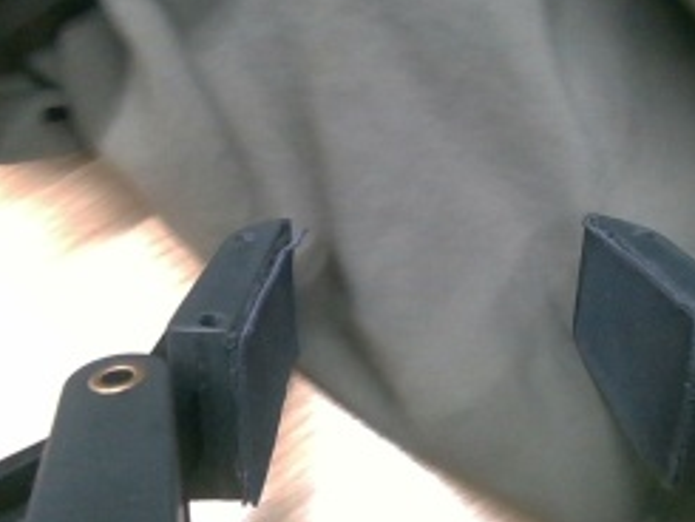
### Camera-to-surface at [480, 69] range, in mm?
120 millimetres

### From where the camera is, is the surface at [58, 367] the more distant one compared to the surface at [585, 259]? (Y/N)
Y

### Work out how far the surface at [480, 69] is from the surface at [29, 219]. Use mm.
99 millimetres

